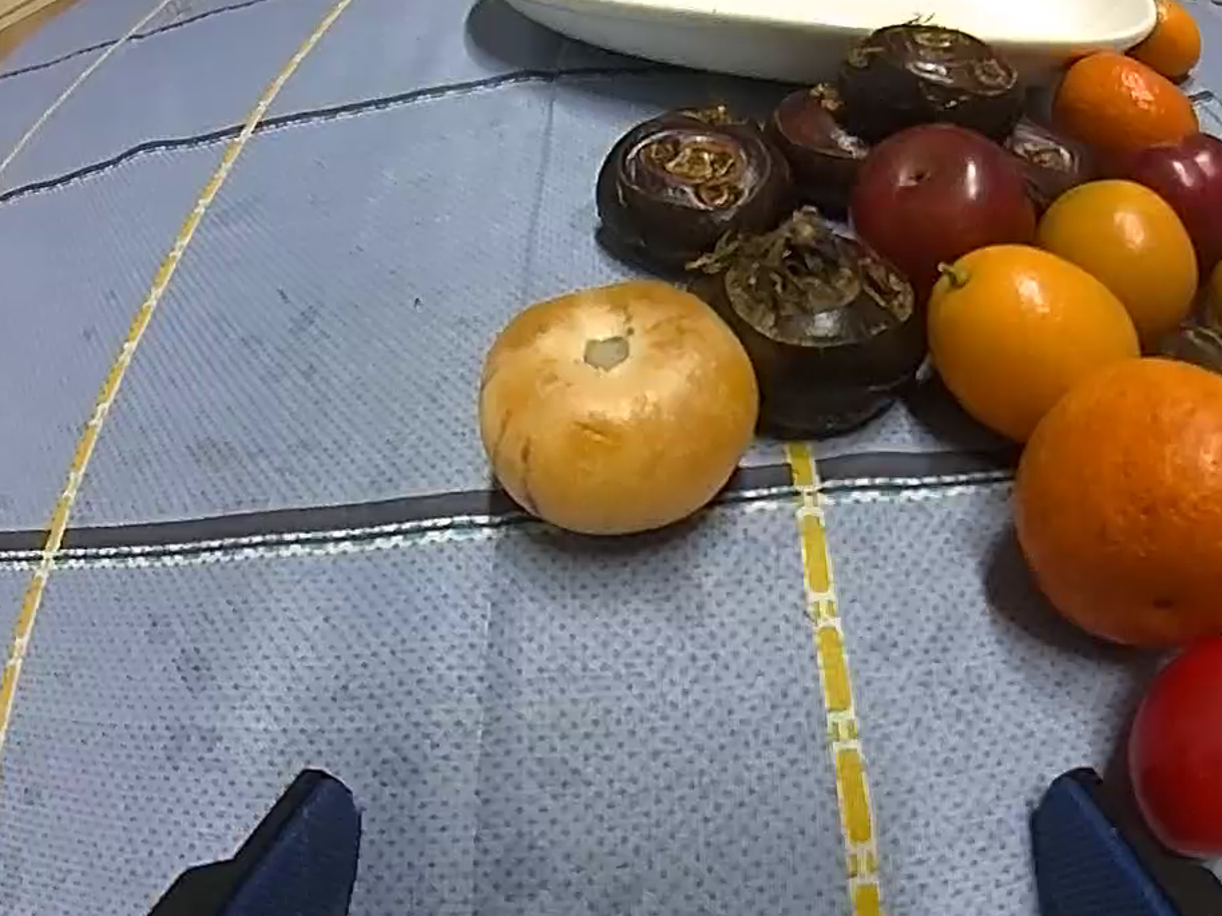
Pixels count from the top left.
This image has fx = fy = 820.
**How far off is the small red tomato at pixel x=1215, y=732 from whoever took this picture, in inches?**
3.6 in

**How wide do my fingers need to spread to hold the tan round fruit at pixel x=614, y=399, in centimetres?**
4.2 cm

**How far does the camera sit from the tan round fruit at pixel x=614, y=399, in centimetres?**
11.5 cm

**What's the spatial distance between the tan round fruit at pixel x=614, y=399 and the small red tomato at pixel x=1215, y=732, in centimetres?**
9.6 cm

